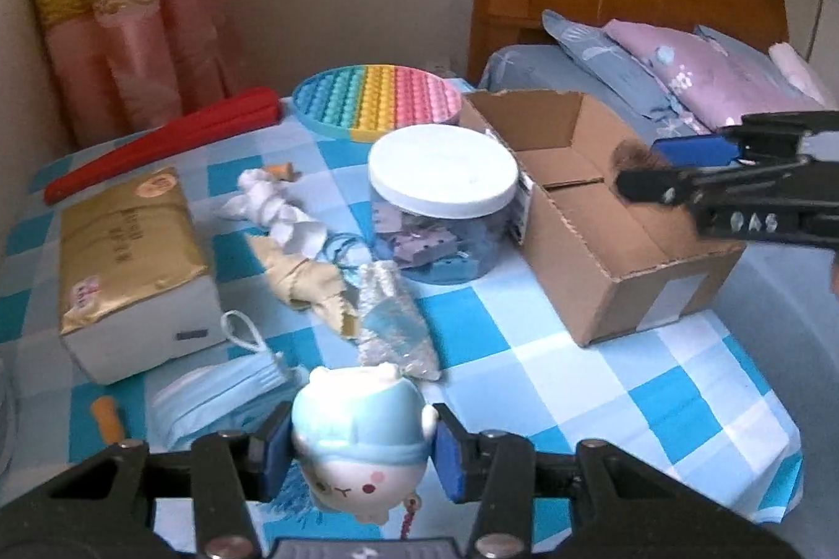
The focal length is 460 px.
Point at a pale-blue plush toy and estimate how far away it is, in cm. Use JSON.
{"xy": [361, 445], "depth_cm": 11.7}
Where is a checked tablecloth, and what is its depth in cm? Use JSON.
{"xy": [586, 358], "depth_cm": 25.9}
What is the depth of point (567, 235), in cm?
25.4
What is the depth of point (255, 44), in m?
1.01
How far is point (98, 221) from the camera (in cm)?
26.2
